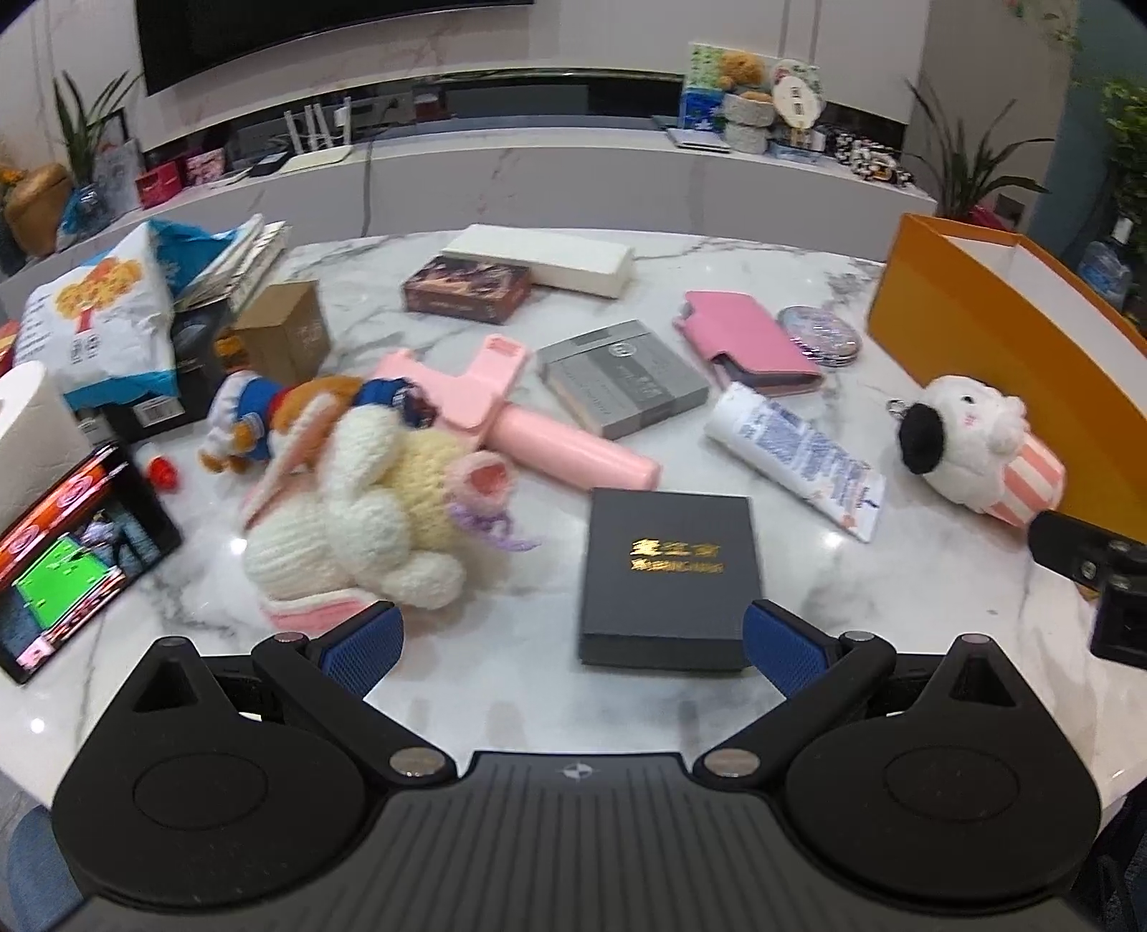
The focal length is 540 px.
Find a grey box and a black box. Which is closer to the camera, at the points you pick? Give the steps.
Grey box: at (621, 377), depth ≈ 32.0 cm
Black box: at (671, 574), depth ≈ 20.8 cm
Compare the depths: 20.8 < 32.0
Closer to the camera: black box
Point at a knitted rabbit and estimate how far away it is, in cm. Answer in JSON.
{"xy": [366, 517], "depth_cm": 18.3}
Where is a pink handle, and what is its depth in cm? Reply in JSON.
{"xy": [531, 424], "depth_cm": 27.6}
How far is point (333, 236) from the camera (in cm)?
126.4
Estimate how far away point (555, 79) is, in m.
1.24
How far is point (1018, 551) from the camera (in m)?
0.25
